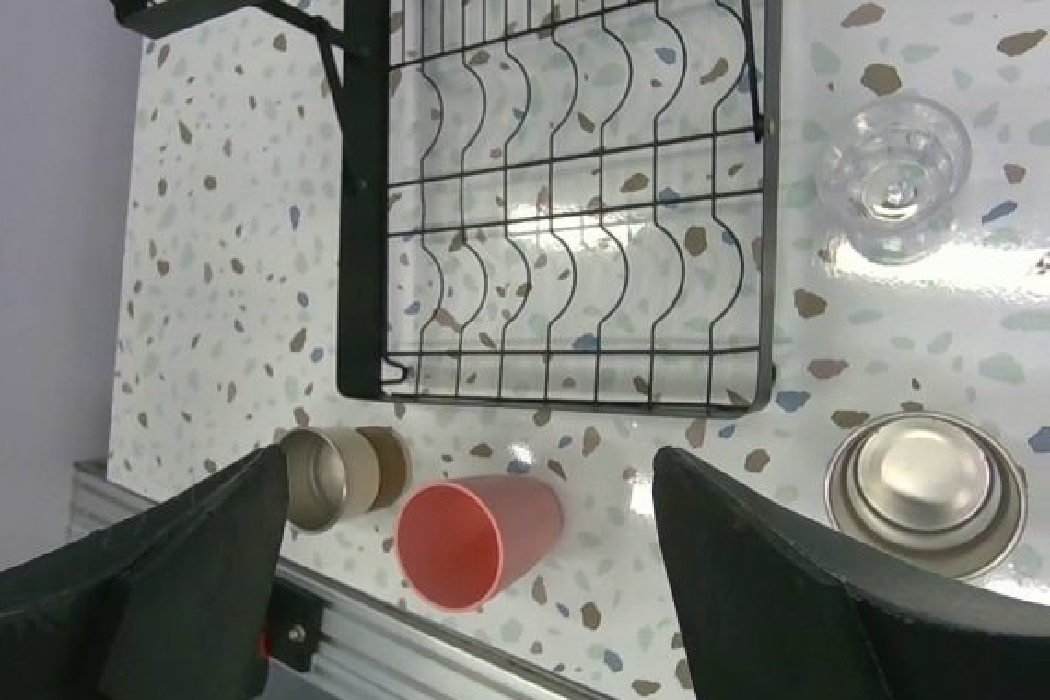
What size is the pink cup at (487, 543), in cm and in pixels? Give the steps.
Actual span ≈ 10.4 cm
Opposite edges: (395, 543), (553, 543)
Span in the image = 553 − 395 = 158 px
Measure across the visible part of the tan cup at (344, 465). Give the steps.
Actual span ≈ 6.3 cm
Opposite edges: (340, 428), (351, 516)
Span in the image = √((351 − 340)² + (516 − 428)²) = 89 px
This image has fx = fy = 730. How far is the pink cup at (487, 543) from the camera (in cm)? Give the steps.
Depth = focal length × actual span ÷ span in the image = 730 × 10.4 ÷ 158 = 48.1 cm
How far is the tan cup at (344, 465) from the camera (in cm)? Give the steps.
Depth = focal length × actual span ÷ span in the image = 730 × 6.3 ÷ 89 = 51.7 cm
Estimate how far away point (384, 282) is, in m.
0.55
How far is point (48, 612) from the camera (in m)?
0.07
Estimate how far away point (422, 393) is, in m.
0.55
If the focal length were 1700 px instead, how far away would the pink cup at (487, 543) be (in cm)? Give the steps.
Depth = focal length × actual span ÷ span in the image = 1700 × 10.4 ÷ 158 = 111.9 cm
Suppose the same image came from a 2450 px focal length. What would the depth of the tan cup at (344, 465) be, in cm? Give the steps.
Depth = focal length × actual span ÷ span in the image = 2450 × 6.3 ÷ 89 = 173.4 cm
